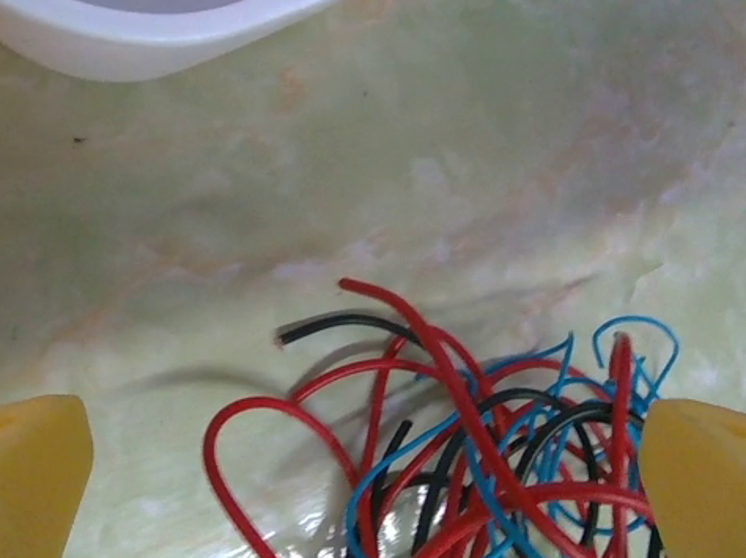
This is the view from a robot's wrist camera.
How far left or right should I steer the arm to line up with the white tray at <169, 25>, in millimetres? 38 mm left
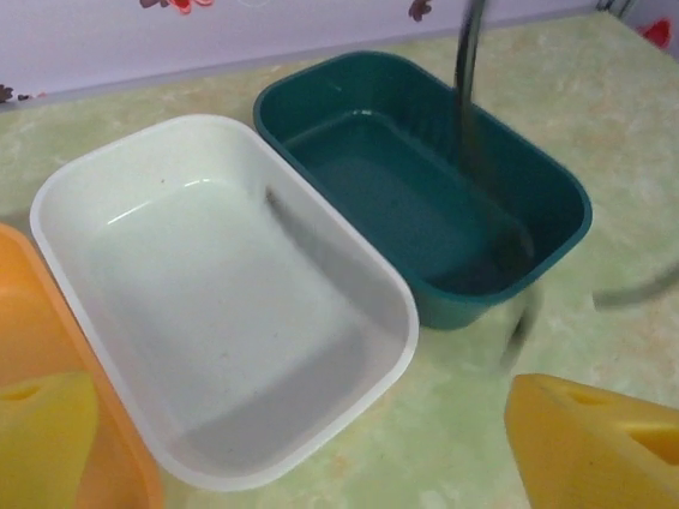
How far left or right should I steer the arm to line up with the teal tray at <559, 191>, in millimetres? 189 mm right
